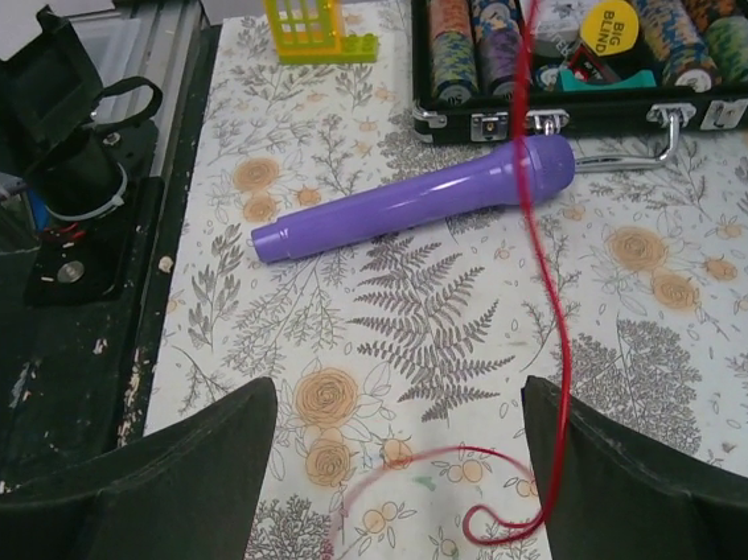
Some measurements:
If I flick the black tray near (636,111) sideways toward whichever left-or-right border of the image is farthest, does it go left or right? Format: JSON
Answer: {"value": "left"}
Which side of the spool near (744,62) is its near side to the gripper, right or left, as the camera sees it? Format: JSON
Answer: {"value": "left"}
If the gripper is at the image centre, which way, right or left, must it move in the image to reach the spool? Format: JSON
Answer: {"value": "right"}
